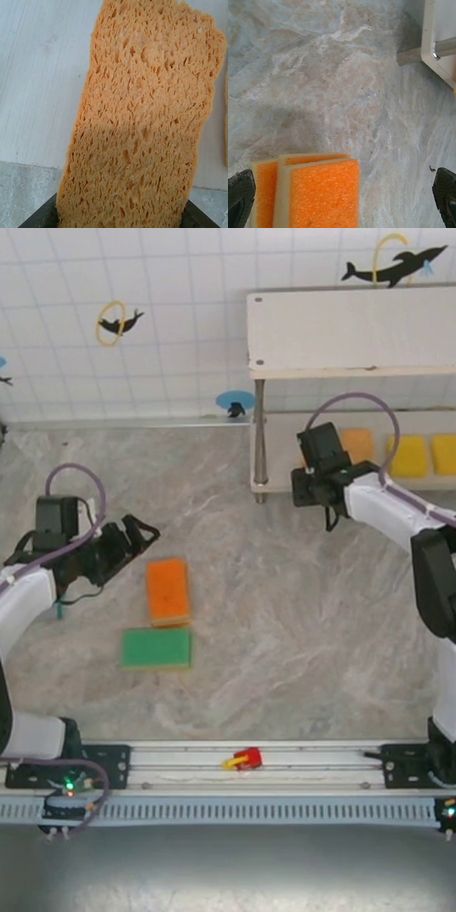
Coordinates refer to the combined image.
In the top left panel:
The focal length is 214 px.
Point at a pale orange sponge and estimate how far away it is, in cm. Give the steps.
Location: (144, 124)
Endpoints: (76, 117), (197, 143)
Apparent size = √((197 - 76)² + (143 - 117)²) = 124 px
Actual size ≈ 4.3 cm
Distance from the camera = focal length × actual size / apparent size = 214 × 4.3 / 124 = 7.4 cm
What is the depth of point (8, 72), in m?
0.136
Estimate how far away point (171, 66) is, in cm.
7.4
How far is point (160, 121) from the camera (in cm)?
7.2
